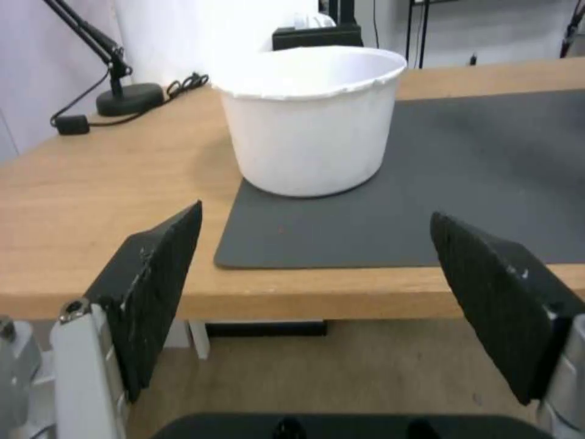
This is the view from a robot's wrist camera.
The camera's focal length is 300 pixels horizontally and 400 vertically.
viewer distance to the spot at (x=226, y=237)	12 inches
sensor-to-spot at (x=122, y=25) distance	31 inches
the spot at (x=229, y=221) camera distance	13 inches
